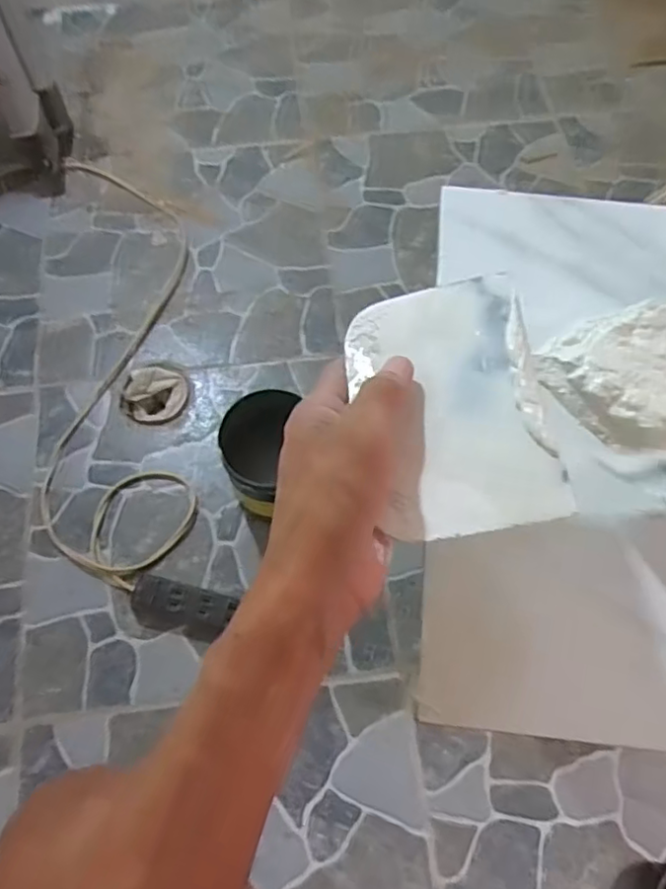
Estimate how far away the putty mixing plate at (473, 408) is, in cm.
31.3
